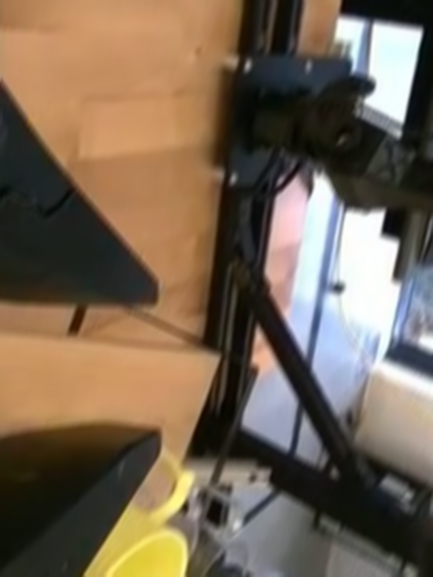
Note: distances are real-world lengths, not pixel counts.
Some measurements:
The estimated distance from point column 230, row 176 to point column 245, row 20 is 146 mm.
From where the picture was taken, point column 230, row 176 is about 690 mm away.
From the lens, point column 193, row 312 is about 750 mm away.
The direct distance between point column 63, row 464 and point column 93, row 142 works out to 498 mm.
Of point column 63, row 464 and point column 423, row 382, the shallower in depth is point column 63, row 464.
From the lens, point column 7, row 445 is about 93 mm away.
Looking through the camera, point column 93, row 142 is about 557 mm away.
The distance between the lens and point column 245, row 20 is 652 mm.
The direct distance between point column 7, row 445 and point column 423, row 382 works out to 3479 mm.
